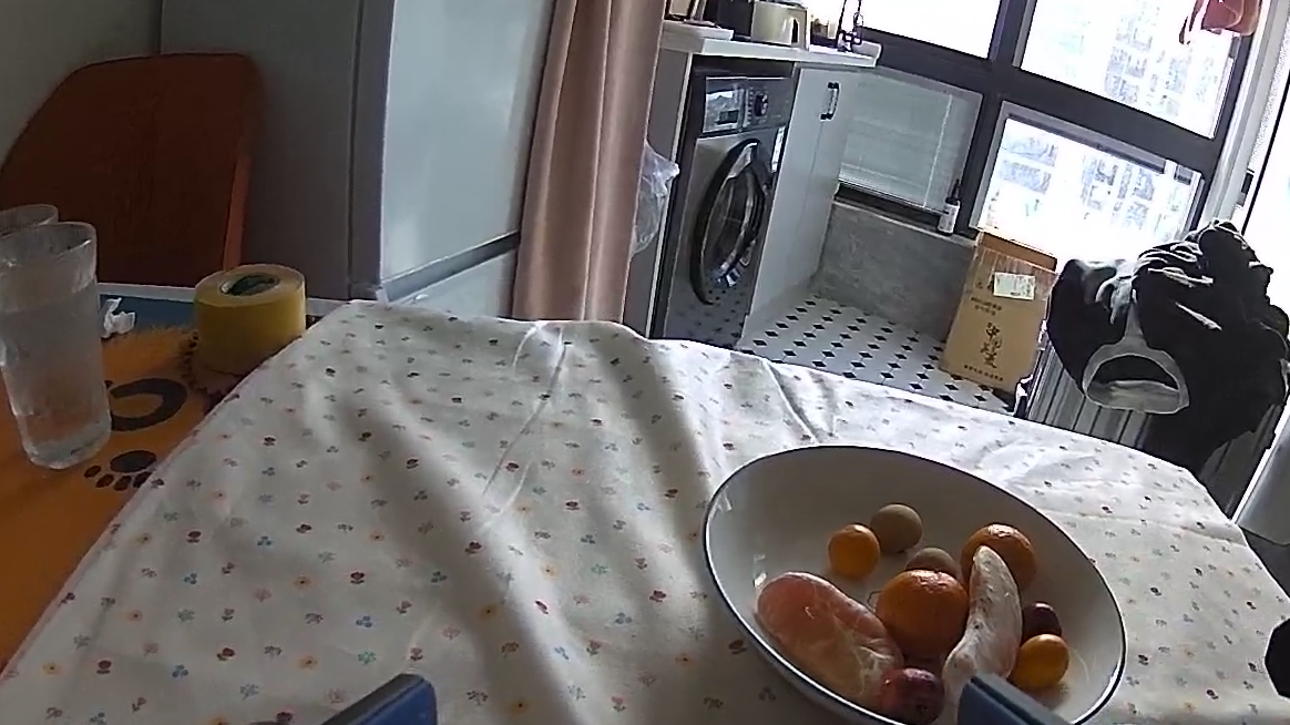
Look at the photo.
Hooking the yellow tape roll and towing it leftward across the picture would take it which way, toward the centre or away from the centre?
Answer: away from the centre
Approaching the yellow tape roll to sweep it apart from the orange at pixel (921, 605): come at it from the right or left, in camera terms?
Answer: right
